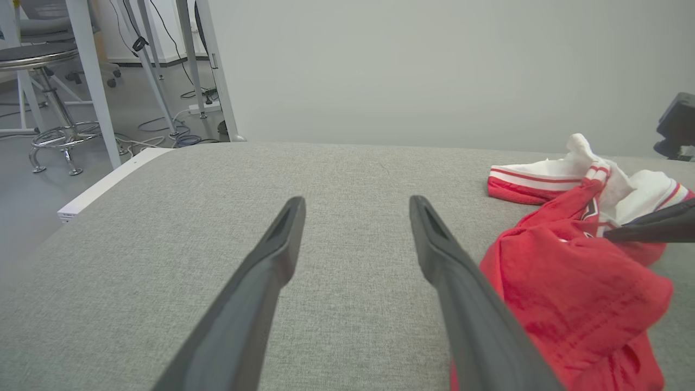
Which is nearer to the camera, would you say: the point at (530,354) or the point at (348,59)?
point at (530,354)
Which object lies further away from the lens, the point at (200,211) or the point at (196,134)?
point at (196,134)
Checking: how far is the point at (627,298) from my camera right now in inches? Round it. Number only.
5
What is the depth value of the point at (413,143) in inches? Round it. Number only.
28
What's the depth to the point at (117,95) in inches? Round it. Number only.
74
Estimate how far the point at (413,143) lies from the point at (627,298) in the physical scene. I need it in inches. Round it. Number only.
24
